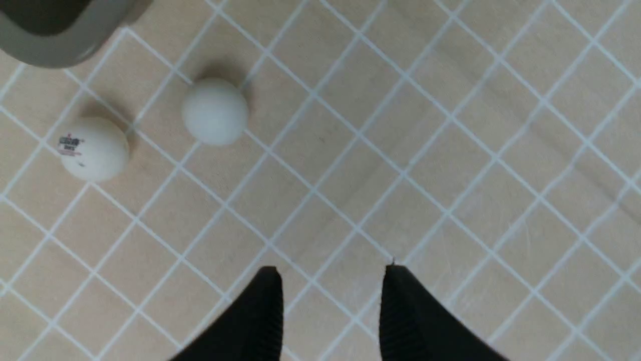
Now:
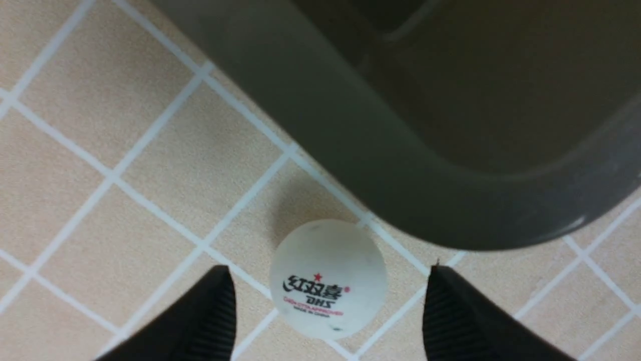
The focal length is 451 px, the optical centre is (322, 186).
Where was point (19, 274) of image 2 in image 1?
out of view
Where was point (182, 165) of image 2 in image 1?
[32, 98]
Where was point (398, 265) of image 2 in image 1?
[155, 157]
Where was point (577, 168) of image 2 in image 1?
[77, 36]
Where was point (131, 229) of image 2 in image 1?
[8, 135]
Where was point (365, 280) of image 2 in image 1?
[97, 140]
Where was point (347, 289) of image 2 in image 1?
[83, 142]
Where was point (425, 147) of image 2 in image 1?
[25, 32]
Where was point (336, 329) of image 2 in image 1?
[81, 165]
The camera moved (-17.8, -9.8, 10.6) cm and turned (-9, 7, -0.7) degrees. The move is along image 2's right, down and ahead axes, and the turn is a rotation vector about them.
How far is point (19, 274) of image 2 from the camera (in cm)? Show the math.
Match in image 1: out of view, so can't triangulate
Depth: about 16.3 cm
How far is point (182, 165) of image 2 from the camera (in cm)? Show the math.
Match in image 1: (32, 98)
Lens distortion: small
With the camera's turn undone = (32, 98) rotated by (9, -7, 0.7) degrees = (-68, 4)
Parallax in x = -68 - 182 = -250 px
Pixels from centre = -68 - 322 = -390 px
Depth = (focal length * move right - pixels from centre * move ahead) / parallax = (451 * (-17.8) - (-390) * 10.6) / (-250) = (-8027.8 - (-4134)) / (-250) = -3893.8 / (-250) = 15.6 cm
